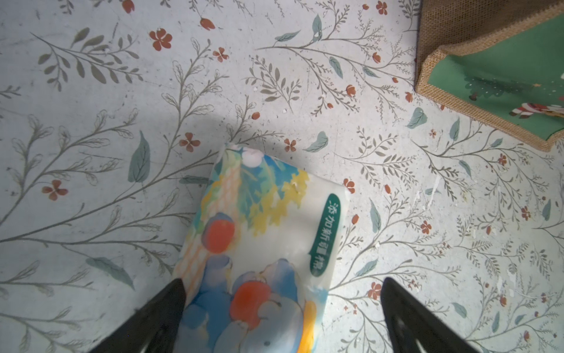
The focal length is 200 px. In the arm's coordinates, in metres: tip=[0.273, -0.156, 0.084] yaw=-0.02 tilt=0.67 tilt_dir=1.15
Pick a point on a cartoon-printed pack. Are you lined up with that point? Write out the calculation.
Cartoon-printed pack: at (260, 245)
Spot straight below the gripper: (275, 279)
Gap right in the picture ≈ -0.009 m
Gap up in the picture ≈ 0.017 m
Picture right, in the arm's axes = (cos(yaw), sin(yaw)) = (cos(-0.02), sin(-0.02)) = (1.000, -0.020)
Picture up, in the arm's axes = (-sin(yaw), cos(yaw)) = (0.020, 1.000)
Move = gap right × picture right + gap up × picture up = -0.009 × (1.000, -0.020) + 0.017 × (0.020, 1.000) = (-0.009, 0.017) m
Target = tip + move = (0.273, -0.156) + (-0.009, 0.017) = (0.264, -0.139) m
Distance to move = √((-0.009)² + 0.017²) = 0.019 m
Lined up (within 0.02 m)? 0.019 < 0.02, so yes
